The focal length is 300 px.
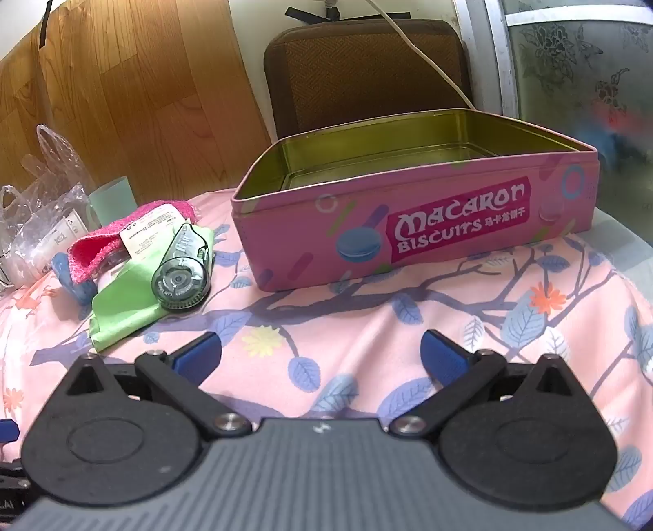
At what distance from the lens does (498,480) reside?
3.5 cm

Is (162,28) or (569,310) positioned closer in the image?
(569,310)

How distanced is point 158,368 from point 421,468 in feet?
0.236

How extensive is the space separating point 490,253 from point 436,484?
0.627ft

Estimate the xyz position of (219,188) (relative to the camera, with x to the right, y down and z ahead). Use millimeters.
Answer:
(-184, -135, 527)

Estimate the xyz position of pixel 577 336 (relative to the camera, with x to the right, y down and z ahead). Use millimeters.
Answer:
(140, 40, 118)

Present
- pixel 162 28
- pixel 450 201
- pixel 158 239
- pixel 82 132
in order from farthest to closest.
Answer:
pixel 82 132
pixel 162 28
pixel 158 239
pixel 450 201

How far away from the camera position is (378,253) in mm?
197

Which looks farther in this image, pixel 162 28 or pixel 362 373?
pixel 162 28

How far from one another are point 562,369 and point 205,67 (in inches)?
21.62

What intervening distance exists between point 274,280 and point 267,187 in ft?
0.417

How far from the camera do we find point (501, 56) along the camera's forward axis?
0.382m

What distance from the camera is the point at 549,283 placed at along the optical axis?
15.6cm

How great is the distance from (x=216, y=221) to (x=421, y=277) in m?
0.268

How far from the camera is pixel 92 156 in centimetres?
44.3

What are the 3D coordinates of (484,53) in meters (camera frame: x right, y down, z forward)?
(0.304, -0.387, 0.403)

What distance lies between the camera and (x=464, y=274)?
7.13 inches

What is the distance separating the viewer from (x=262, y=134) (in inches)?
19.07

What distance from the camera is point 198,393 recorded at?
0.066 metres

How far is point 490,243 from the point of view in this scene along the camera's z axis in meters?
0.194

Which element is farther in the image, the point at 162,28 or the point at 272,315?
the point at 162,28

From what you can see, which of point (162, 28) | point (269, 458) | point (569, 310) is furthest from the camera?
point (162, 28)
